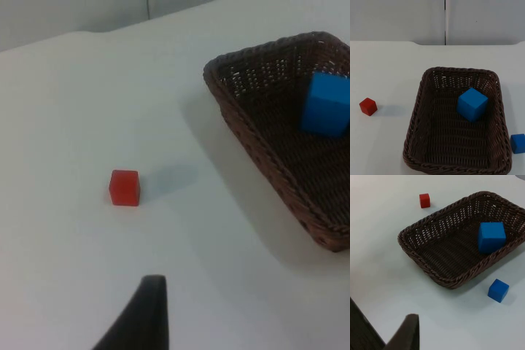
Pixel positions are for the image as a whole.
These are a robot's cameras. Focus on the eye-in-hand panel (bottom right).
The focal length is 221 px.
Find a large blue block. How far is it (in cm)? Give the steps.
Pixel: (491, 236)
Edges: (477, 238), (505, 237)
Size in the image = sqrt((505 - 477)^2 + (238 - 237)^2) = 28 px
Actual size ≈ 6.4 cm
Depth = focal length * actual size / size in the image = 221 * 6.4 / 28 = 50.5 cm
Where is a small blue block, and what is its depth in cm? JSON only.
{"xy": [497, 290], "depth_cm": 43.5}
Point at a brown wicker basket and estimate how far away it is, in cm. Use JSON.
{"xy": [421, 264], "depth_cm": 43.8}
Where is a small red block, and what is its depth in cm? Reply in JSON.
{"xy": [425, 200], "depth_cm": 66.2}
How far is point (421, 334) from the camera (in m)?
0.414
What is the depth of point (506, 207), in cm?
56.0
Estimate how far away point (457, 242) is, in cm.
55.7
